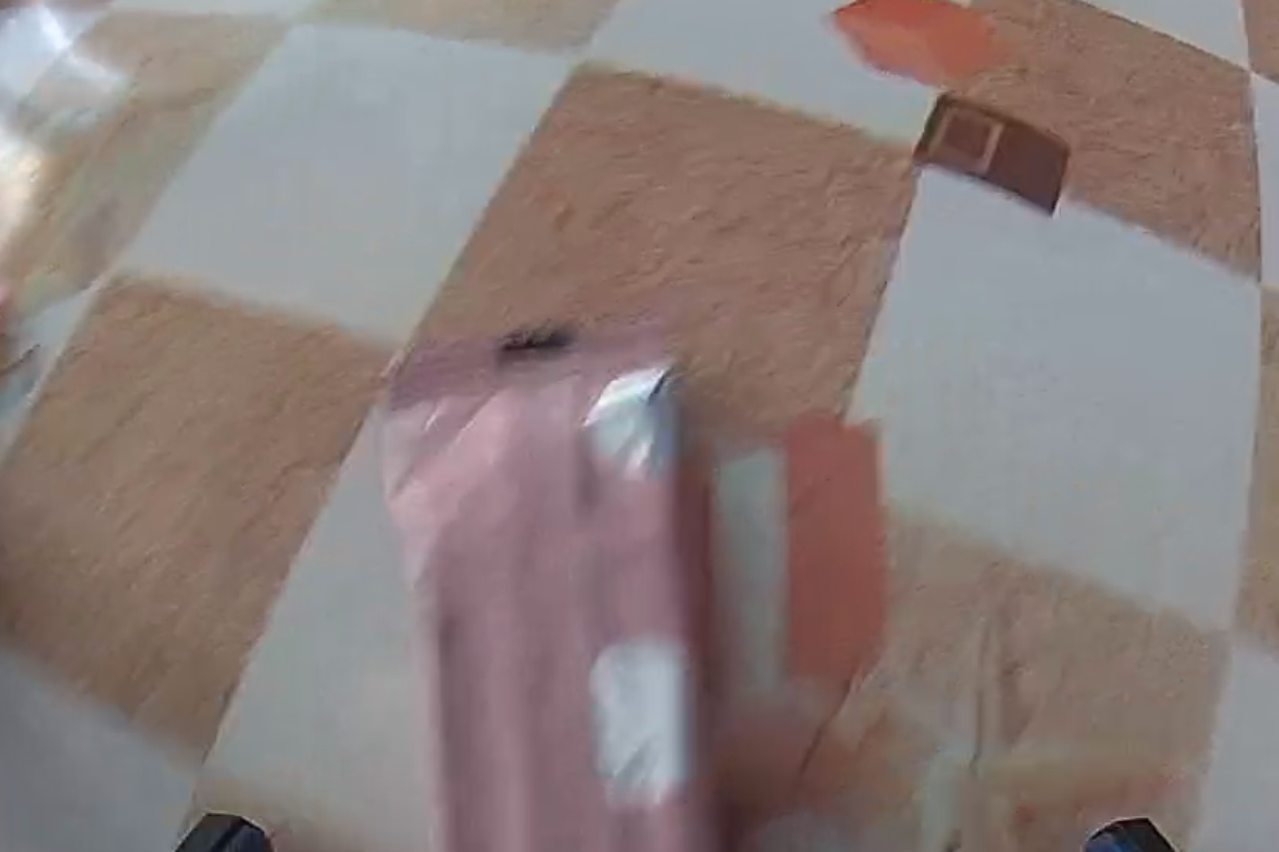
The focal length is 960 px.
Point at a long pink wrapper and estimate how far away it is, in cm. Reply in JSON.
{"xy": [571, 684], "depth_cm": 10.6}
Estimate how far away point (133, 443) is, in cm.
13.1
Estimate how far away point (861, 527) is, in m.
0.126
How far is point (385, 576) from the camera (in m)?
0.124
